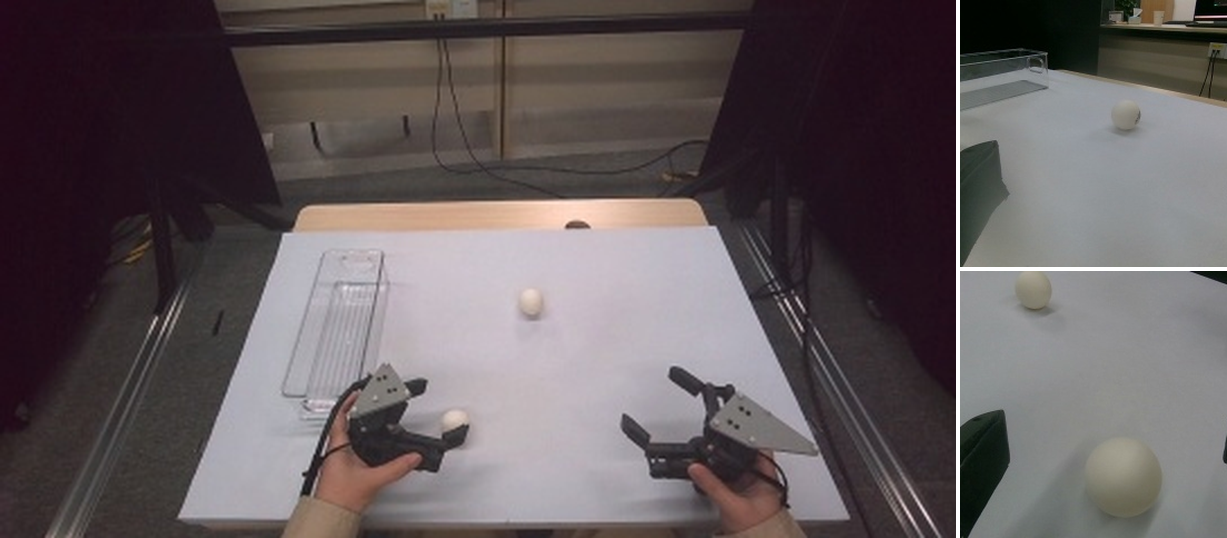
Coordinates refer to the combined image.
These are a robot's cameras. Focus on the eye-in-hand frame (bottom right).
<question>will need to grip the small round ball at x=1121, y=476, how wide is it
Use centimeters.</question>
<answer>Roughly 3.7 cm.</answer>
<question>Need depth of the small round ball at x=1121, y=476 from the camera. Use centimeters.</question>
<answer>About 11.0 cm.</answer>
